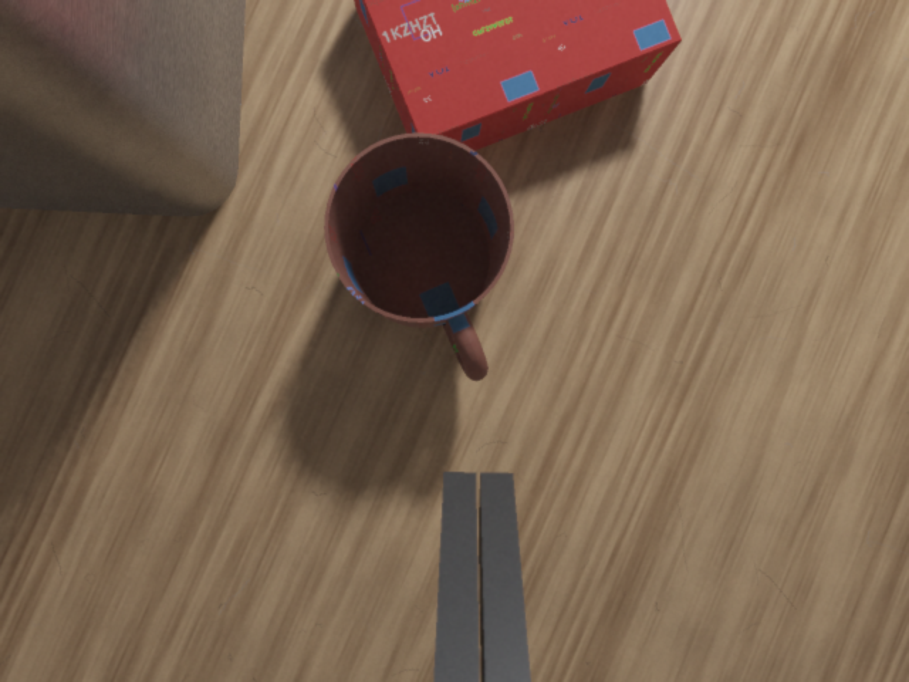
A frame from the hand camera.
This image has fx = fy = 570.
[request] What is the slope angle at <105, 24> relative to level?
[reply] 90°.
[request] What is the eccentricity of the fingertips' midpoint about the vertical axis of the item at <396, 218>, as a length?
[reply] 7.8 centimetres.
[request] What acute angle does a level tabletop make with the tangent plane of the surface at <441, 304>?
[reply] 0°.
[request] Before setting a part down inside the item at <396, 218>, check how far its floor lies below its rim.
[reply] 7.3 centimetres.
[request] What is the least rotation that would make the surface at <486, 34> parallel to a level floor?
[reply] 0°.
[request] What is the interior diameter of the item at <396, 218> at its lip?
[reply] 7.0 centimetres.
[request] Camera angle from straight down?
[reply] 3°.
